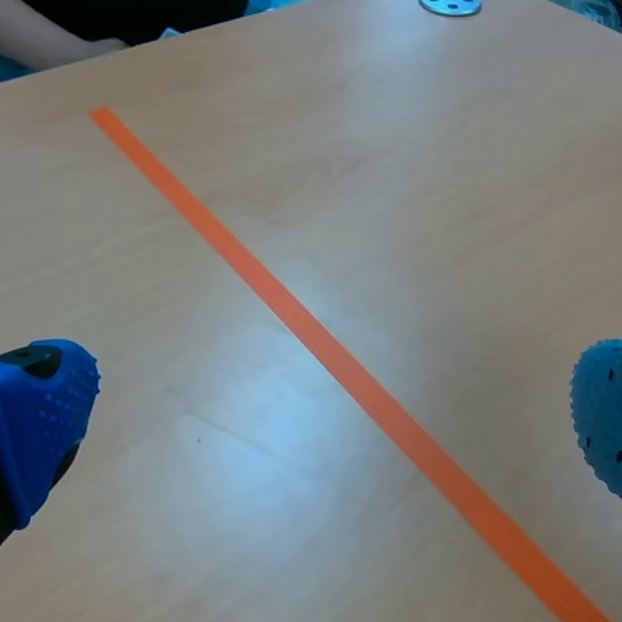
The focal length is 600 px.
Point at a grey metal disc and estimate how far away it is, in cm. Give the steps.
Pixel: (447, 2)
Endpoints: (421, 2), (480, 2)
Size in the image = 480 - 421 = 59 px
Actual size ≈ 7.5 cm
Distance = focal length · actual size / size in the image = 600 · 7.5 / 59 = 76.3 cm
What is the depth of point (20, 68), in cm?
83.0
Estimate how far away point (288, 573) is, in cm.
29.5
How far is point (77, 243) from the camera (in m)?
0.435
